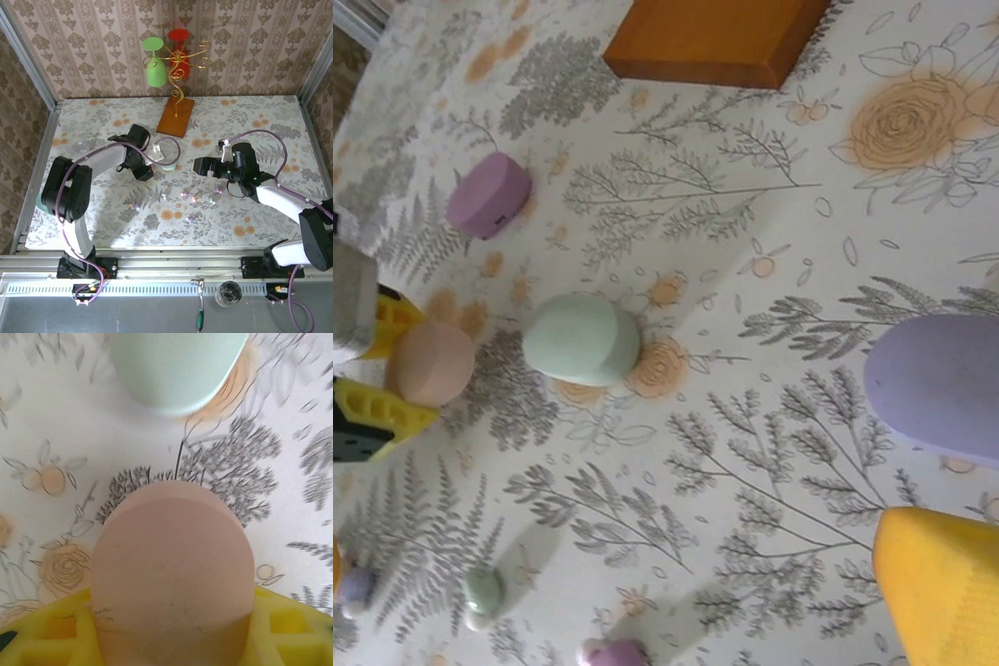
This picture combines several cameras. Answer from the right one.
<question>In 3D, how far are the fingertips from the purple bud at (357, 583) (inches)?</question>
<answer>11.3</answer>
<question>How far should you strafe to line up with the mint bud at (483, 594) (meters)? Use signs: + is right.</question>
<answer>-0.054</answer>
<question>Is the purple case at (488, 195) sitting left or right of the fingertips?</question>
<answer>left</answer>
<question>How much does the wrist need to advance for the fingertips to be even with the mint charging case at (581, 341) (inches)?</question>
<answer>5.9</answer>
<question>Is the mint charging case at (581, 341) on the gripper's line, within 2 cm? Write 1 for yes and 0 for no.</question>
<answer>0</answer>
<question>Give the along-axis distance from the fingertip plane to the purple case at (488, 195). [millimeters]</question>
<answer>273</answer>
